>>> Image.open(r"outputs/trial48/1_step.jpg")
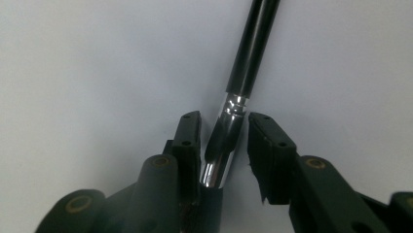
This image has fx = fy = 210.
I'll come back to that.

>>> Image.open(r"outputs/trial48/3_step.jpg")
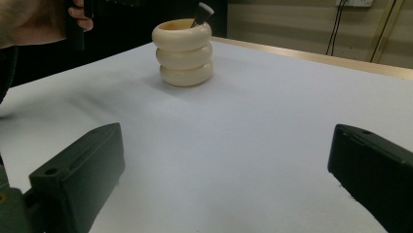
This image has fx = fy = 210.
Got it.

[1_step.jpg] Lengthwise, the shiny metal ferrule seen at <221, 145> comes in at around 0.039m.
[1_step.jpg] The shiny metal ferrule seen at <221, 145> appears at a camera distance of 0.088m.
